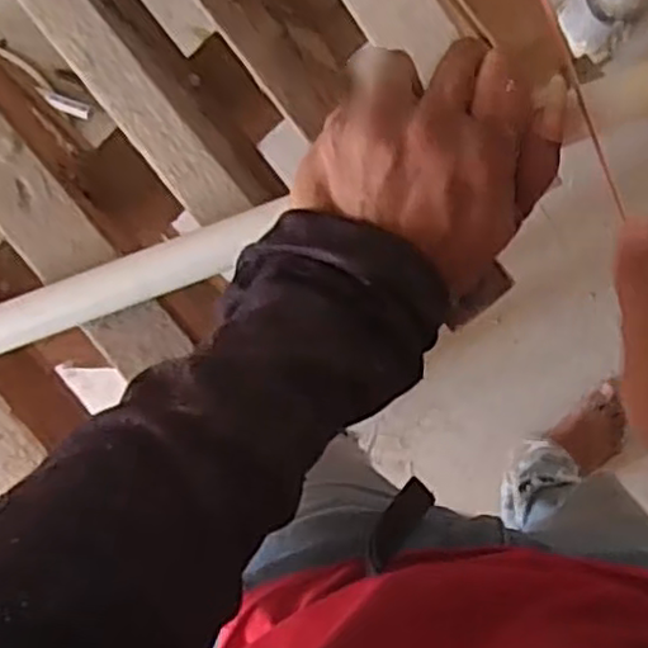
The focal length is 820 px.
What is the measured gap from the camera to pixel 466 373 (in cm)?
122.6

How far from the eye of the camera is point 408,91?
0.34 meters

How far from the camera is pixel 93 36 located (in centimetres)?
42.3

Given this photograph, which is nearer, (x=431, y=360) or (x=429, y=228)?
(x=429, y=228)

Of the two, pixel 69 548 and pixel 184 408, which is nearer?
pixel 69 548

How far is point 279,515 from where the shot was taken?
1.068 feet

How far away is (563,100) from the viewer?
334mm

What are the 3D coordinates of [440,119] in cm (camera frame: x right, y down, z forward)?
(4.7, -7.9, 32.4)

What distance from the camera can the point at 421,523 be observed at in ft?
1.76

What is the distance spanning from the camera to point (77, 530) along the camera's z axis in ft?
0.89

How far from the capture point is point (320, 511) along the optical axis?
53.1 cm

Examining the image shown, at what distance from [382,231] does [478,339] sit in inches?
35.56

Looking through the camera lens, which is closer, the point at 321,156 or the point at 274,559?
the point at 321,156

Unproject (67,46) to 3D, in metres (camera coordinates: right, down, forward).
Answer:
(-0.118, -0.131, 0.427)

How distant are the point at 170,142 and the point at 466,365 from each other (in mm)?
868

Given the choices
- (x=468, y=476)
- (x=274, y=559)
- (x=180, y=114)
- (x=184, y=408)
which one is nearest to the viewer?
(x=184, y=408)

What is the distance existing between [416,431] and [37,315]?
945 millimetres

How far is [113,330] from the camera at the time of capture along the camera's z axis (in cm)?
43.5

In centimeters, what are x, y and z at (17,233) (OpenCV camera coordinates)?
(-14.8, -4.3, 44.3)

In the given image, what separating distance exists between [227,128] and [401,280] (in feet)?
0.55

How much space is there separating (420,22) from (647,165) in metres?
0.84

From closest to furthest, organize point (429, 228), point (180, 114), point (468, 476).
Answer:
point (429, 228) → point (180, 114) → point (468, 476)

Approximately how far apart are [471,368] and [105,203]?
2.721 feet
